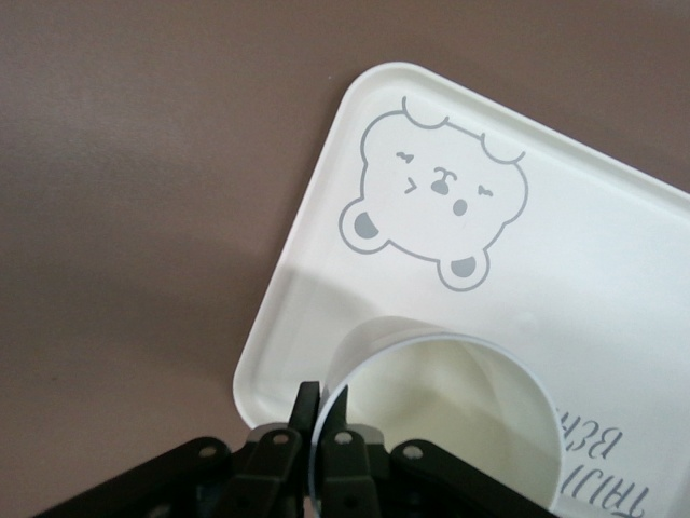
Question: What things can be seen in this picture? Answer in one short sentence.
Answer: A white cup, a white tray with a bear drawing and lettering, a black gripper and a brown surface are in view.

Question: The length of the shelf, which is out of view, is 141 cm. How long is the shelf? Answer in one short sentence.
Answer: The shelf is 141 cm long.

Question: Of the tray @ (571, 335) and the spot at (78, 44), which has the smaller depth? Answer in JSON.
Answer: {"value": "spot at (78, 44)"}

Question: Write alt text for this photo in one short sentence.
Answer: A black gripper holds the rim of a white cup over a white tray decorated with a bear face.

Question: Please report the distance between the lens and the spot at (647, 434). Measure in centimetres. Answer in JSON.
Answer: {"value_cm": 26.9}

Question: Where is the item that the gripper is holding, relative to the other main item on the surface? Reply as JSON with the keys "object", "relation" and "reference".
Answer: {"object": "white cup", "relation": "on or just above", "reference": "white tray"}

